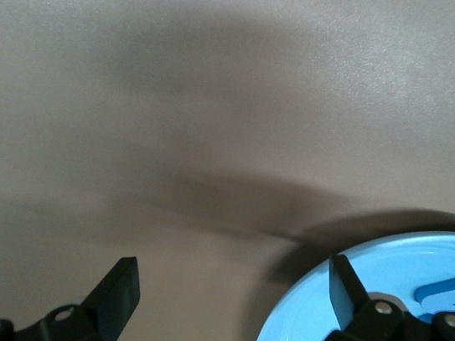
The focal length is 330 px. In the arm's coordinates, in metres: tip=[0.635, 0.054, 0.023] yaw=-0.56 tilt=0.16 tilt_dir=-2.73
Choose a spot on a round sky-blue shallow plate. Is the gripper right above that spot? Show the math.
Round sky-blue shallow plate: at (404, 291)
Where the gripper would land: (240, 233)
Offset right in the image ≈ 0.095 m
Offset up in the image ≈ -0.033 m
Image right, in the arm's axes = (cos(yaw), sin(yaw)) = (cos(-0.56), sin(-0.56)) = (0.847, -0.531)
Image up, in the arm's axes = (-sin(yaw), cos(yaw)) = (0.531, 0.847)
Move = offset right × image right + offset up × image up = 0.095 × (0.847, -0.531) + (-0.033) × (0.531, 0.847) = (0.063, -0.078) m
New position = tip + move = (0.635, 0.054) + (0.063, -0.078) = (0.698, -0.024) m
Distance to move = √(0.063² + (-0.078)²) = 0.100 m
Lined up (within 0.02 m)? 0.100 ≥ 0.02, so no
